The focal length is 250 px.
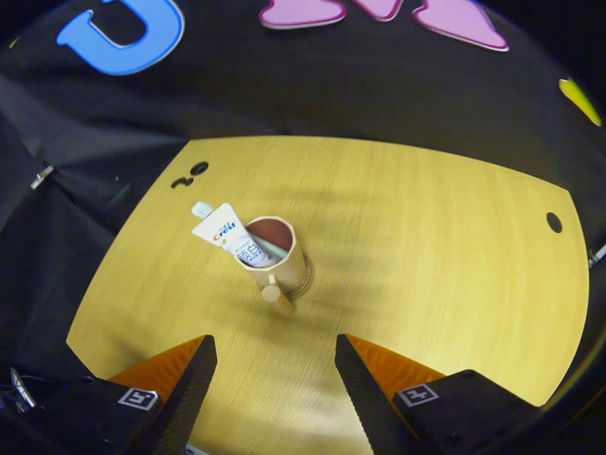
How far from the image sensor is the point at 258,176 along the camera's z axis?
517mm

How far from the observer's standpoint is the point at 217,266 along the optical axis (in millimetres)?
394

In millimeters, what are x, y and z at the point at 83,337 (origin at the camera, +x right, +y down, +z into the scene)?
(-471, 277, 305)

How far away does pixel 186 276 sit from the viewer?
39.0 centimetres

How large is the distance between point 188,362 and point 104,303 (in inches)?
17.84

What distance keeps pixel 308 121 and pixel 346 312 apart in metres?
0.440

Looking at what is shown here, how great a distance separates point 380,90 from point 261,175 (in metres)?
0.324

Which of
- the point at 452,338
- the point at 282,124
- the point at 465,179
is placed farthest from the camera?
the point at 282,124

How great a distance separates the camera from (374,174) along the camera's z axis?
0.464m

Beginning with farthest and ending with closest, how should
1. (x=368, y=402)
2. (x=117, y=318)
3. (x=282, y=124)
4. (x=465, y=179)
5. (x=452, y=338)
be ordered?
(x=282, y=124) → (x=465, y=179) → (x=117, y=318) → (x=452, y=338) → (x=368, y=402)

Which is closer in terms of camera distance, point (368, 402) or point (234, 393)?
point (368, 402)

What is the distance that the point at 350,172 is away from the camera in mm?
478

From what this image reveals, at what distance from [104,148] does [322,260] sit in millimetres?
767

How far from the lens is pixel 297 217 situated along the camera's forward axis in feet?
1.418

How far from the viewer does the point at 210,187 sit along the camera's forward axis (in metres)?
0.524

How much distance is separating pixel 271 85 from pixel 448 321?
1.758ft

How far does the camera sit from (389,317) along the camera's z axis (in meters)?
0.302

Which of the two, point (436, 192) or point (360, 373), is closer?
point (360, 373)

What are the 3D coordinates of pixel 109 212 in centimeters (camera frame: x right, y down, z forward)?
(-74.1, -7.4, 71.3)

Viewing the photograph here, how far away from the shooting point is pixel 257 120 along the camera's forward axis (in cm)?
51.6

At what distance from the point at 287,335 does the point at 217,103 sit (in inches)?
21.47

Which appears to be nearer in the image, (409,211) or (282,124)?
(409,211)

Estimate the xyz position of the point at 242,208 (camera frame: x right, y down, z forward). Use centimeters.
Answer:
(-12.0, -4.5, 46.8)
